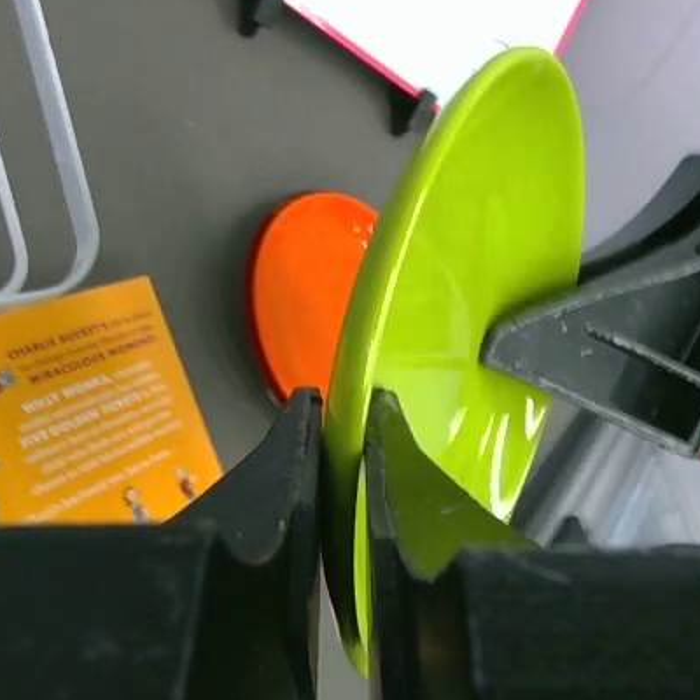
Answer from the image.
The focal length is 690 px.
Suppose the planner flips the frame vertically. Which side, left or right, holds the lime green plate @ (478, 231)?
right
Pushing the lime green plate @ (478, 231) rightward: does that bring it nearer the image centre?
no
